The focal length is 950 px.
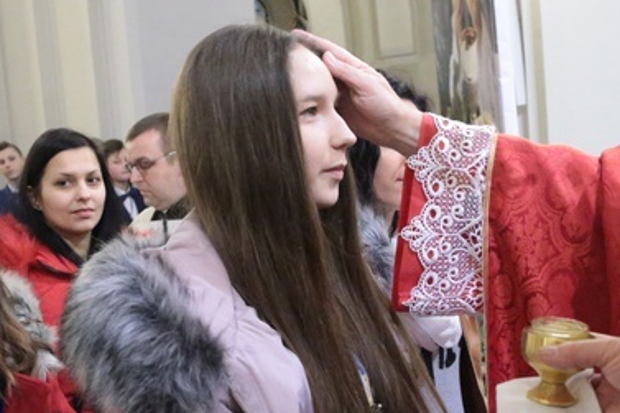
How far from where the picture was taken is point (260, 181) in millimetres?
1594

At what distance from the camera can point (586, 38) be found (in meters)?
4.59

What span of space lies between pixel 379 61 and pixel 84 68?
697 cm

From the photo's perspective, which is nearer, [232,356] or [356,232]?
[232,356]

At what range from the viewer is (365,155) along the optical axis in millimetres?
3033

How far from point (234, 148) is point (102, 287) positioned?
0.31 m

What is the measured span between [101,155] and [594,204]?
2383 mm

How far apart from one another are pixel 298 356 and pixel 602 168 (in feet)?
2.17

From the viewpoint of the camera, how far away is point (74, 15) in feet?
25.5

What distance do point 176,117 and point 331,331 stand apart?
1.49ft

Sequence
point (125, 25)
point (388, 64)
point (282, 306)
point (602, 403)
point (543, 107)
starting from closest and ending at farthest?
point (602, 403), point (282, 306), point (543, 107), point (125, 25), point (388, 64)

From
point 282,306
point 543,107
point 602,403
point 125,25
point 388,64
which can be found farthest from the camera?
point 388,64

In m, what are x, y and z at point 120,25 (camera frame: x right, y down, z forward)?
(-1.48, -1.42, 7.58)

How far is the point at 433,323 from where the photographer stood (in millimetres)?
2248

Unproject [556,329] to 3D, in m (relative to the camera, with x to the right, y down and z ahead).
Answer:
(0.32, 0.16, 1.20)

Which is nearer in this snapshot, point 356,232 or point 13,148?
point 356,232

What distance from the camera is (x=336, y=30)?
1408 centimetres

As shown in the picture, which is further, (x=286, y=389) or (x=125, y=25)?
(x=125, y=25)

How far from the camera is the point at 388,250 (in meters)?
2.09

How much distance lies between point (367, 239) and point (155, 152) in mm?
2301

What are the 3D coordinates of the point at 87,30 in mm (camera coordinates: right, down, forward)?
(-1749, -1390, 7656)

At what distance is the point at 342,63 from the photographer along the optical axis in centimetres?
183

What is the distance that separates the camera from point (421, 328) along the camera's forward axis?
224 centimetres
